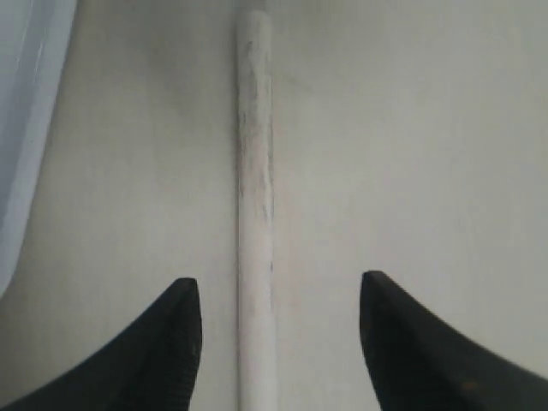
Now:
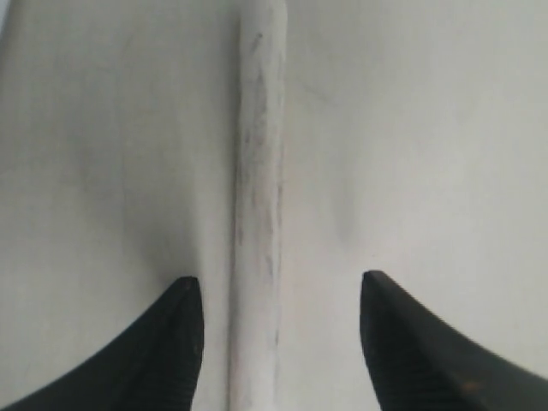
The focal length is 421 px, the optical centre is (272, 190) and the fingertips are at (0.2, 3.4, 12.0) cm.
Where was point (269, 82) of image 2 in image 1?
[258, 76]
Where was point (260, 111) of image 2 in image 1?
[253, 98]
